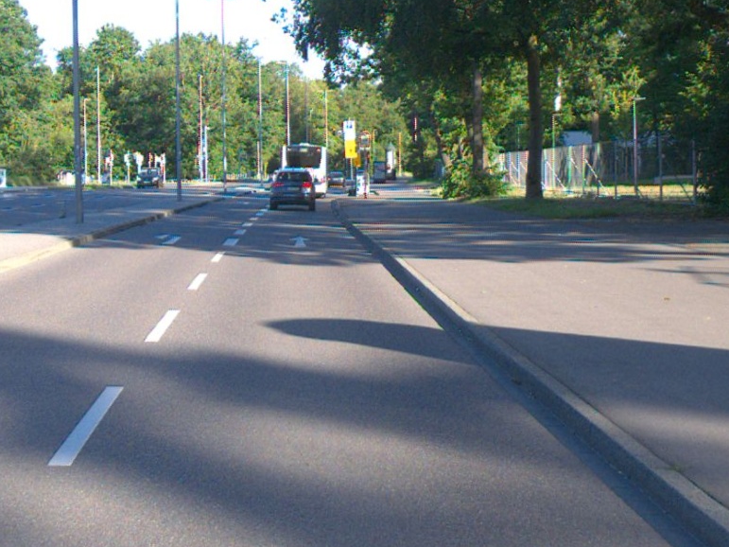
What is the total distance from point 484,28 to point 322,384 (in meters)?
40.9

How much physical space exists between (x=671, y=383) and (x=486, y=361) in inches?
103

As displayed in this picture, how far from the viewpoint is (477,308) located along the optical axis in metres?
16.2

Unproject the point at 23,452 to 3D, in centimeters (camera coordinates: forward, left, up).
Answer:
(830, 186, -93)

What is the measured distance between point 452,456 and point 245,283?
12.6 meters

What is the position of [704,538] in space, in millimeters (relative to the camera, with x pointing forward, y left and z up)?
(6804, -1479, -1094)

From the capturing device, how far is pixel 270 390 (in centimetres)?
1087

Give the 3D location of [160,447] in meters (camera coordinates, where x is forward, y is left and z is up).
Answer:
(8.73, 1.17, -0.94)

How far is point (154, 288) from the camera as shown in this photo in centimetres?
1980

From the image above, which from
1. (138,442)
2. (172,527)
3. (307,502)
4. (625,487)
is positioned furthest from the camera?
(138,442)

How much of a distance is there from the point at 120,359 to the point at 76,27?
1130 inches

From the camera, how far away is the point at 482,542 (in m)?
6.56

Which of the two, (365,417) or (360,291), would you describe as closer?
(365,417)

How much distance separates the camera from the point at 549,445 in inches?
353

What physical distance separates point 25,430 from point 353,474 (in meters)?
2.28

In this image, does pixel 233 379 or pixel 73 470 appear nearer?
pixel 73 470

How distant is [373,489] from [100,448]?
1.75 m

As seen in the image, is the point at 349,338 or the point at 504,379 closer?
the point at 504,379

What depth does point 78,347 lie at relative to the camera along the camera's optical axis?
1333cm

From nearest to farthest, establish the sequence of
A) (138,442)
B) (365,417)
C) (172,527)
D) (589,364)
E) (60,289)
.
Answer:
(172,527), (138,442), (365,417), (589,364), (60,289)

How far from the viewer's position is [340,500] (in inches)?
290

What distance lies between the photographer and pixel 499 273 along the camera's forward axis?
21.0 metres

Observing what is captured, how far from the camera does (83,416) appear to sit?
31.5 feet
